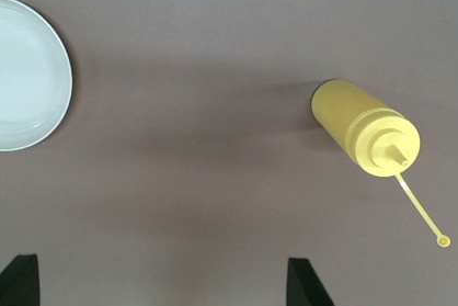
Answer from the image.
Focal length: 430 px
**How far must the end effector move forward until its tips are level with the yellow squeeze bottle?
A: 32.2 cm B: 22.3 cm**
B

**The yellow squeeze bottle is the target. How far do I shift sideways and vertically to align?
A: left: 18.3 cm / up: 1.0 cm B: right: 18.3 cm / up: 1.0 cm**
B

